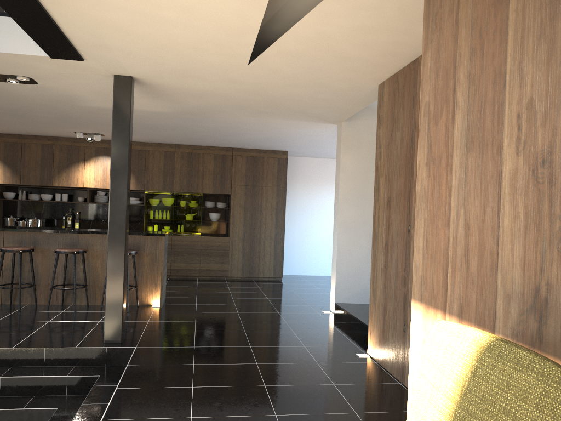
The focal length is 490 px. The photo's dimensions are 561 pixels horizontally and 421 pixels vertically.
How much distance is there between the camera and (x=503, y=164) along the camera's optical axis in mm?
1459

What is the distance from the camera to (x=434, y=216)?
1877 mm

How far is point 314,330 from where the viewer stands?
5797 mm

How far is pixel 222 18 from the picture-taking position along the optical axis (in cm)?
335

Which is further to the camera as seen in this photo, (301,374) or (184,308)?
(184,308)

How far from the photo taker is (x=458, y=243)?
1.69 meters

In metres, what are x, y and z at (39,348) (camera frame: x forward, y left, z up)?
(4.63, 2.30, -1.25)

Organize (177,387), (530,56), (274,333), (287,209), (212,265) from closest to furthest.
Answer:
(530,56)
(177,387)
(274,333)
(212,265)
(287,209)

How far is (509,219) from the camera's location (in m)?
1.42

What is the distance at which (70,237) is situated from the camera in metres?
6.70

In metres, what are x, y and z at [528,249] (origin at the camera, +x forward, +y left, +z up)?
(1.33, -0.68, -0.09)

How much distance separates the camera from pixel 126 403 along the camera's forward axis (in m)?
3.39

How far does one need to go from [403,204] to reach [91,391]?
307cm

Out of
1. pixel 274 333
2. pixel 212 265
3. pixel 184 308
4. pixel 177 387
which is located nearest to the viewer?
pixel 177 387

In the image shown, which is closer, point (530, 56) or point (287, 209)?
point (530, 56)

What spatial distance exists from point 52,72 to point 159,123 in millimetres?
2624

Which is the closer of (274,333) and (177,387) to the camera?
(177,387)

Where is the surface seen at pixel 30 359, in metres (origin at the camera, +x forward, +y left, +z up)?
(4.62, 2.38, -1.36)

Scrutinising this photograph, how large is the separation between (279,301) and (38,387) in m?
3.93

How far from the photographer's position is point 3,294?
6.57m

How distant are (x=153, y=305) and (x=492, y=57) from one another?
20.1 ft

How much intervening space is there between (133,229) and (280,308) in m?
4.69

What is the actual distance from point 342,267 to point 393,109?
292cm
